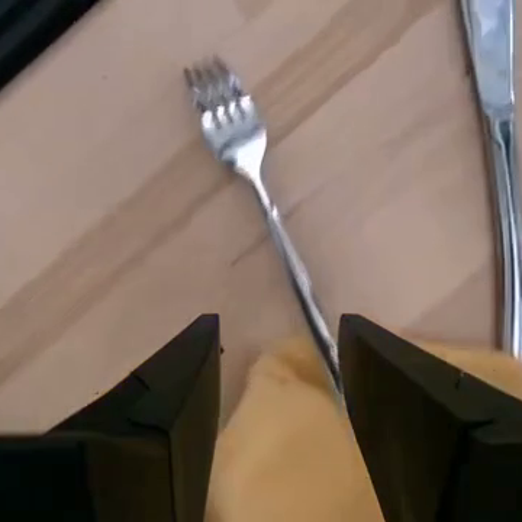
Best lateral move for the gripper to line up with the longer utensil @ (503, 160): right.
direction to move the fork @ (264, 205) to reach the longer utensil @ (503, 160), left or right: right
